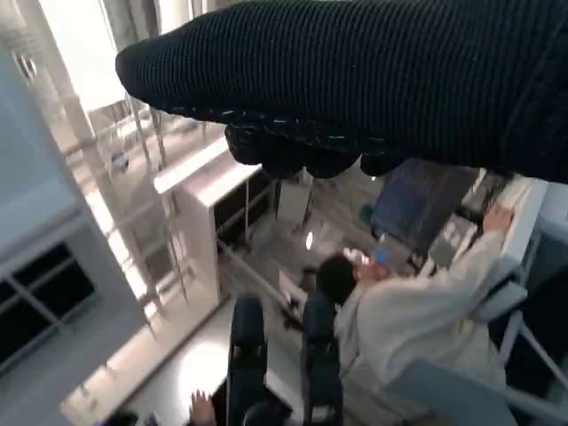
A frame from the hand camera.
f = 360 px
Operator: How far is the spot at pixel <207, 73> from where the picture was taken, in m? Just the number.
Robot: 0.07
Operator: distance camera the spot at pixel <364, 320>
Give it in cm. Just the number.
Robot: 101
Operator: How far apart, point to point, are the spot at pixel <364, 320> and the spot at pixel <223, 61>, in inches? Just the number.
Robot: 41
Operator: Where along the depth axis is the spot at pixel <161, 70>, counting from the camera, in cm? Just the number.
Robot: 8
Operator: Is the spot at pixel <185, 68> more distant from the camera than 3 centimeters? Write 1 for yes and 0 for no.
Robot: 1
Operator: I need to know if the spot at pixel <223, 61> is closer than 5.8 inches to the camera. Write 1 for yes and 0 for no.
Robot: 1
